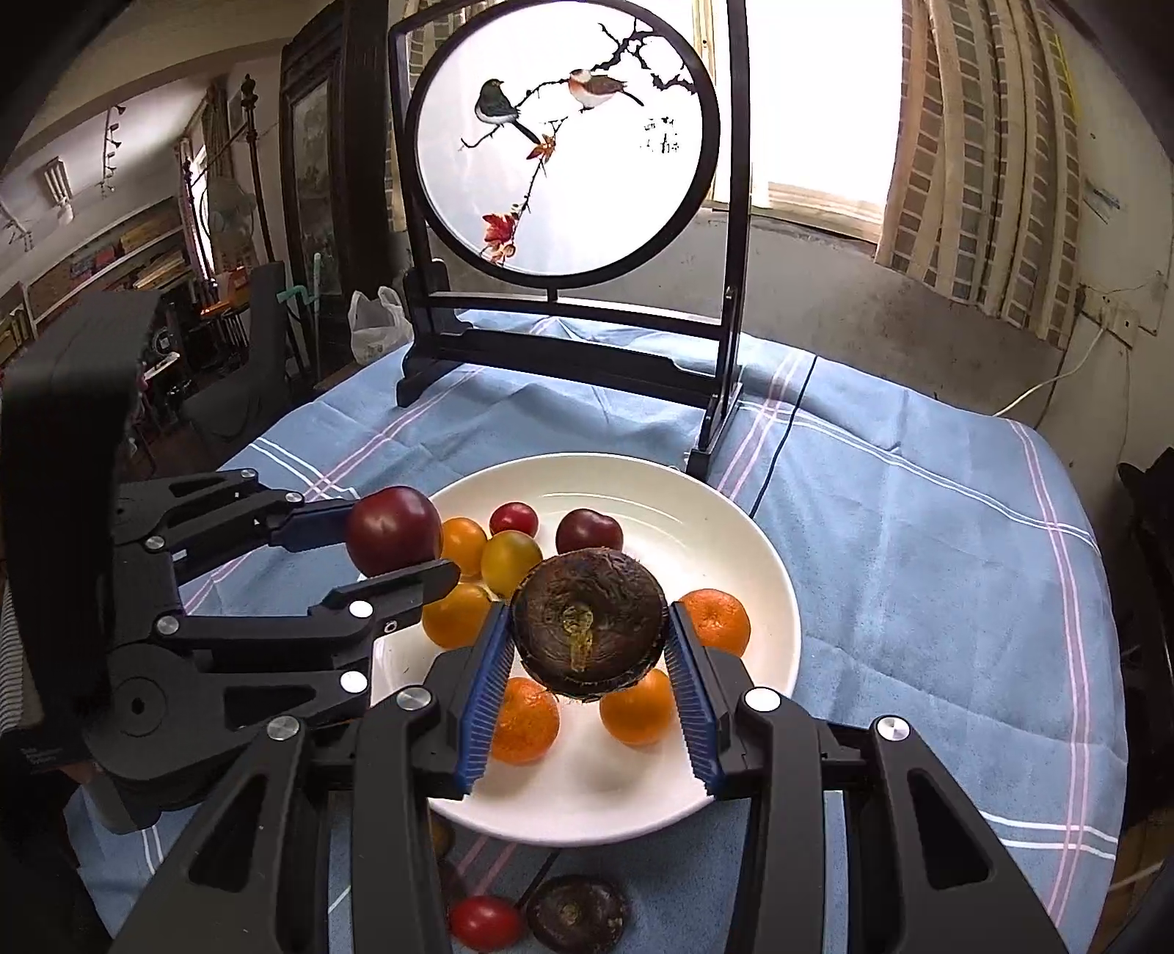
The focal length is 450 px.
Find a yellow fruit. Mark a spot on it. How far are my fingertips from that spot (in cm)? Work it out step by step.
Where the fingertips would meet: at (594, 624), depth ≈ 12.9 cm
Yellow fruit: at (511, 555), depth ≈ 25.5 cm
Ahead = object depth − fingertip depth = 25.5 − 12.9 = 12.6 cm
Right of the fingertips ≈ -4.6 cm
Down from the fingertips ≈ -0.5 cm
Straight-line distance = √(ahead² + right² + down²) = √(12.6² + (-4.6)² + (-0.5)²) = 13.4 cm
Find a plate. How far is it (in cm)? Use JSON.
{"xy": [596, 789], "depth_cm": 18.3}
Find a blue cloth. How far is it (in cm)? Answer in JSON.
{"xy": [931, 534], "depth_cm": 29.6}
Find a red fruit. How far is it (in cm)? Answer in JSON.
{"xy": [393, 528], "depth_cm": 15.0}
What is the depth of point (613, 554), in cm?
11.8
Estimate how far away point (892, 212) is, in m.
0.546
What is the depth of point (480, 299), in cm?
42.9
